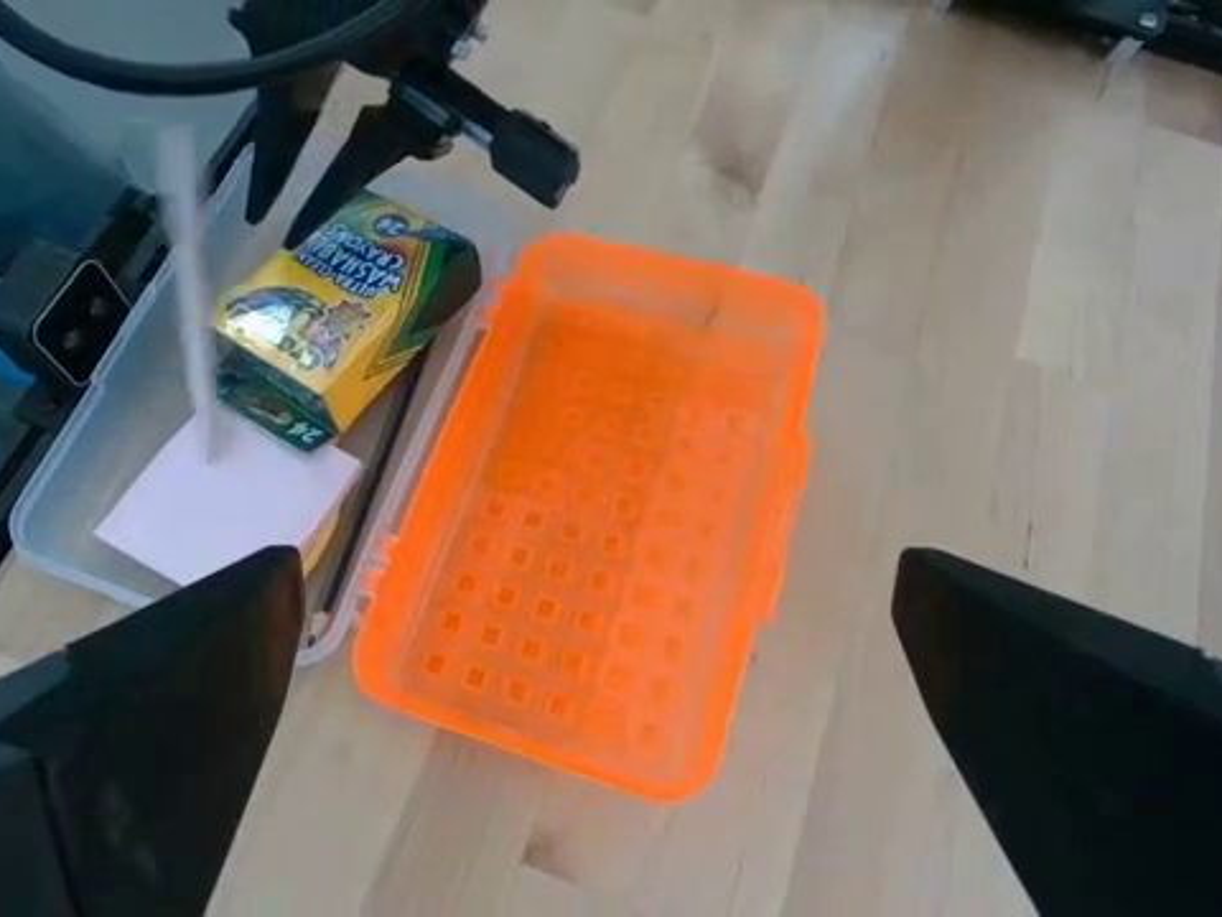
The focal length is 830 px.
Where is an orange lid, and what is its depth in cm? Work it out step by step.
Location: (581, 582)
Endpoints: (519, 751), (695, 262)
Size in pixels = √((695 - 519)² + (751 - 262)²) = 520 px
Real size ≈ 22.0 cm
Depth = focal length × real size / size in pixels = 830 × 22.0 / 520 = 35.1 cm
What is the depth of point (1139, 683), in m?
0.071
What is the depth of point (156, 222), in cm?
37.4
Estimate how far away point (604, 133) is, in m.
0.444
